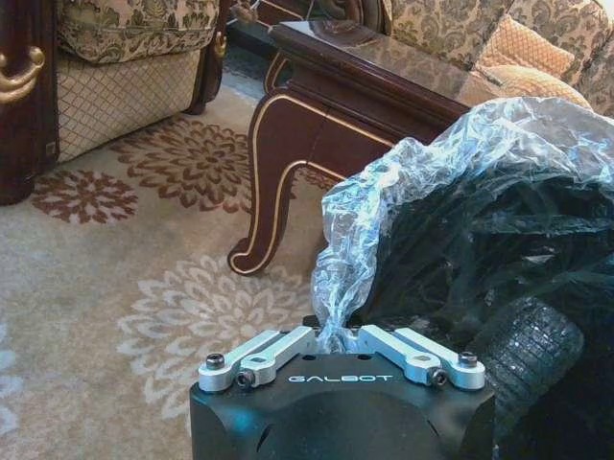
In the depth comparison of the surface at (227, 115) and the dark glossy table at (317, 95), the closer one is the dark glossy table at (317, 95).
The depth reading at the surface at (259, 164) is 708 millimetres.
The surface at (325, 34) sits 642 millimetres from the camera.
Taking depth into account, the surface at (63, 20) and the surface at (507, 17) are 2072 millimetres apart.
